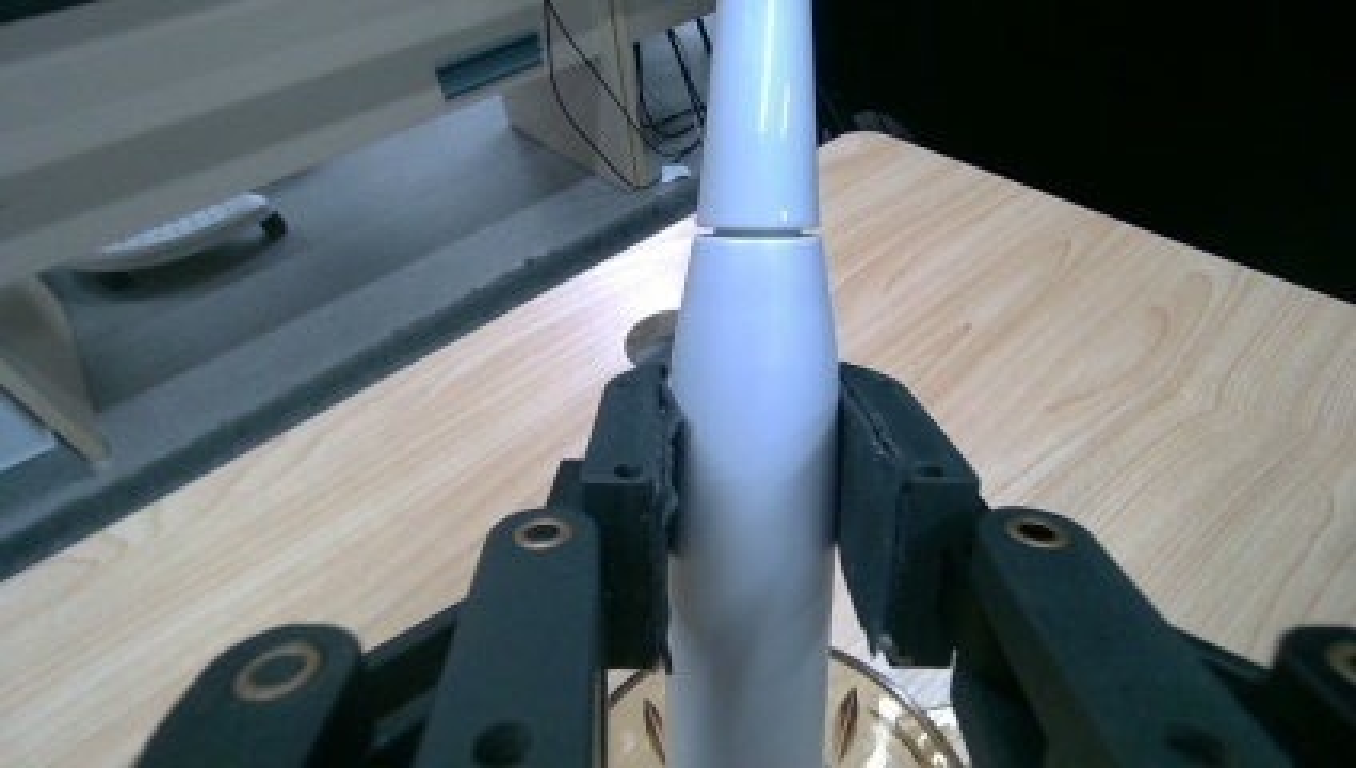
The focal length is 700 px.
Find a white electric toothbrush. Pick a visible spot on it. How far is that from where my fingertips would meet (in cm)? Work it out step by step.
Where the fingertips would meet: pixel (737, 430), depth ≈ 11.4 cm
White electric toothbrush: pixel (756, 350), depth ≈ 8.9 cm
Ahead = object depth − fingertip depth = 8.9 − 11.4 = -2.5 cm
Right of the fingertips ≈ 0.0 cm
Down from the fingertips ≈ -1.2 cm
Distance = √(ahead² + right² + down²) = √((-2.5)² + 0.0² + (-1.2)²) = 2.8 cm
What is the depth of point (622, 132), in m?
1.503
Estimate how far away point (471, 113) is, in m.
1.974
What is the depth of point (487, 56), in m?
1.247
